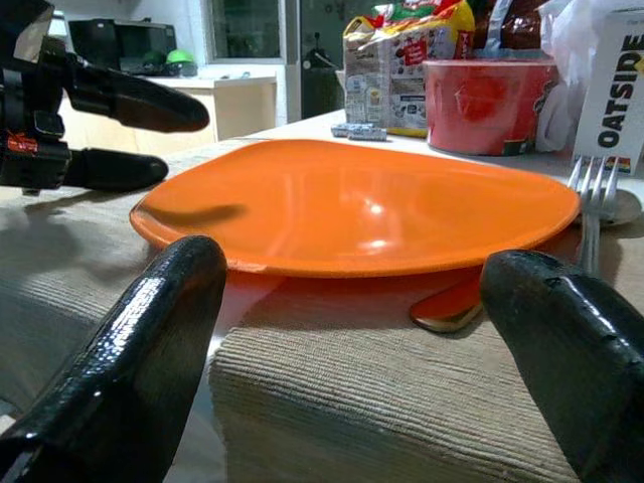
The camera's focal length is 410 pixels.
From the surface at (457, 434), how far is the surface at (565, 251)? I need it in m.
0.127 m.
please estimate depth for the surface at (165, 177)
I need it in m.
0.297 m.
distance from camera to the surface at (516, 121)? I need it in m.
0.365 m.
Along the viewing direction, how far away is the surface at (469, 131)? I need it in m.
0.378 m.
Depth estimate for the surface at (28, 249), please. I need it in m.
0.188 m.
